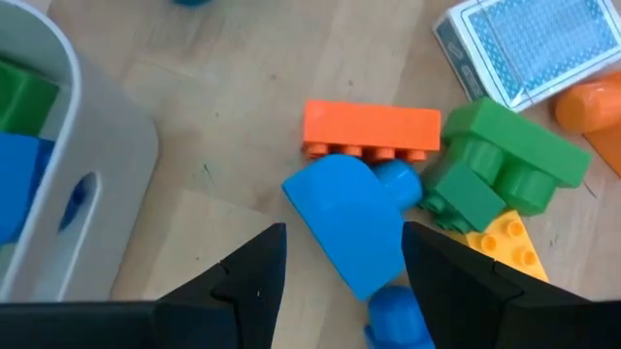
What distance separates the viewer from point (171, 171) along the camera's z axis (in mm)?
161

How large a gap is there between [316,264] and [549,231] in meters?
0.138

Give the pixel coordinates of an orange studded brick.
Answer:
(370, 130)

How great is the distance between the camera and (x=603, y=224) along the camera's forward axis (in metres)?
0.185

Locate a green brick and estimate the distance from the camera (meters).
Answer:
(500, 162), 0.154 meters

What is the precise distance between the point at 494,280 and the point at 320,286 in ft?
0.370

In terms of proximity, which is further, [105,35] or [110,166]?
[105,35]

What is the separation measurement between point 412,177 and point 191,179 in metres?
0.110

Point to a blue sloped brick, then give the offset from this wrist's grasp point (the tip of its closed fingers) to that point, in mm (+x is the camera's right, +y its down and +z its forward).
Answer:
(351,223), offset (7, 1, 28)

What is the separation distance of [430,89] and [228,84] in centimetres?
11.3

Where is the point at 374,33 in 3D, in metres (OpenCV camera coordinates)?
(0.035, -0.082, 0.178)

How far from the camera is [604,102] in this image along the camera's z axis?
161 mm

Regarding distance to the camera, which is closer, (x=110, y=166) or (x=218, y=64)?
(x=110, y=166)

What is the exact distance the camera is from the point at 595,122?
0.164 m

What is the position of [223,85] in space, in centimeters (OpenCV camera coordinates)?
(-4.8, -4.9, 16.7)

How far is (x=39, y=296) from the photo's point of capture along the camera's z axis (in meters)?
0.117

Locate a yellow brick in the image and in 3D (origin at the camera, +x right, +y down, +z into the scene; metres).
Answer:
(505, 246), at (0.095, 0.034, 0.155)

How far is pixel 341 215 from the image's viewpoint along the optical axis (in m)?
0.137

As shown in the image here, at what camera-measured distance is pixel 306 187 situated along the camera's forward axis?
13.7cm

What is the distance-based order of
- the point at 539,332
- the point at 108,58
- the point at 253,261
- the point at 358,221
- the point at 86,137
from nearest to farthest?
the point at 539,332 → the point at 253,261 → the point at 86,137 → the point at 358,221 → the point at 108,58

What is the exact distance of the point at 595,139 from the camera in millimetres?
181

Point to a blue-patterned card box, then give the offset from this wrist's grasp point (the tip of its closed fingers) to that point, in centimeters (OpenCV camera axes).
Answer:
(525, 47), offset (10.5, -8.9, 5.8)
